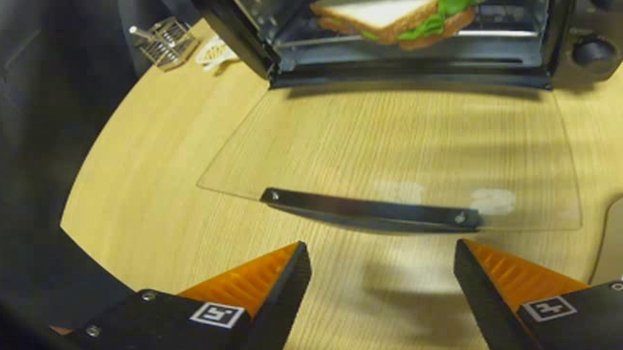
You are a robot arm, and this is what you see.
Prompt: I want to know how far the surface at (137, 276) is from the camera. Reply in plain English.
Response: Looks like 15.1 inches.

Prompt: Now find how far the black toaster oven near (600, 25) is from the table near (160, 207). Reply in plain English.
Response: Estimated: 20.6 inches.

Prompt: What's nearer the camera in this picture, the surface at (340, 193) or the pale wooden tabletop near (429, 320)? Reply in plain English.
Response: I'd say the pale wooden tabletop near (429, 320).

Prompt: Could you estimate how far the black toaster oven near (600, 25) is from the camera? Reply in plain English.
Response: Close to 4.7 inches.

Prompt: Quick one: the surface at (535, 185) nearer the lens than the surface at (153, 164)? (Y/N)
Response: Y.

